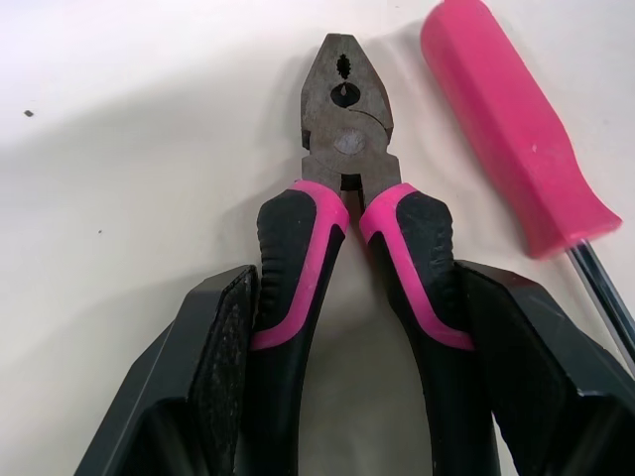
- nearer the camera, point <178, 167> or point <365, 407>: point <365, 407>
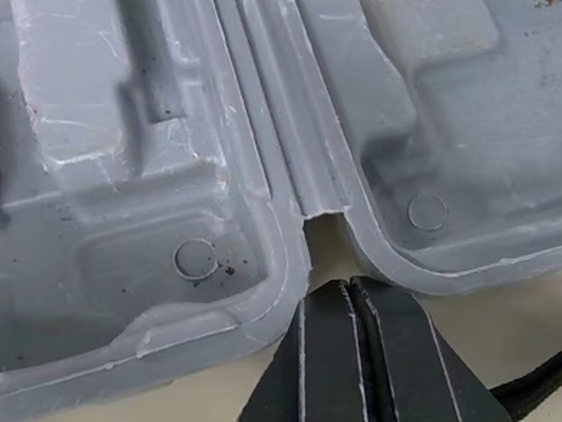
- nearer the camera, point <558, 194> or point <419, 309>: point <419, 309>
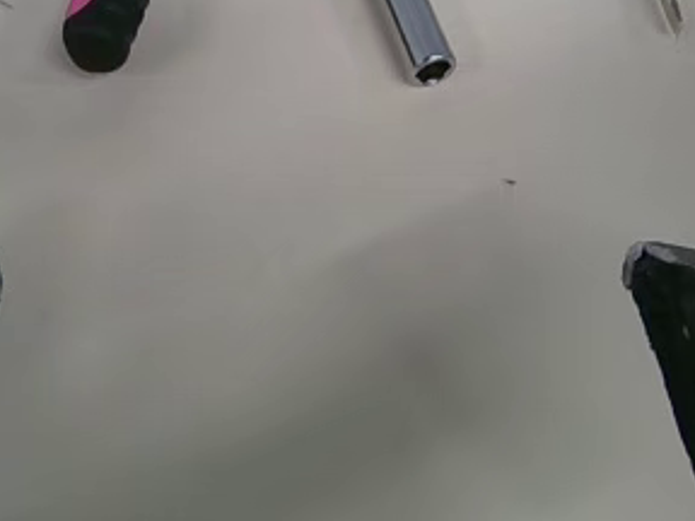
- nearer the camera, point <218, 495> or point <242, 145>: point <218, 495>
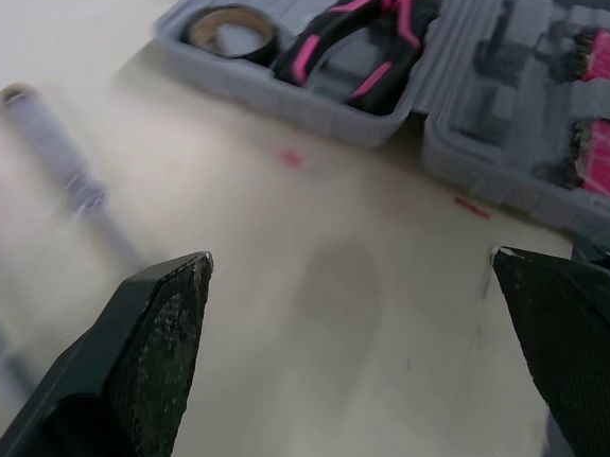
- nearer the camera, point <11, 367> or point <56, 160>: point <11, 367>
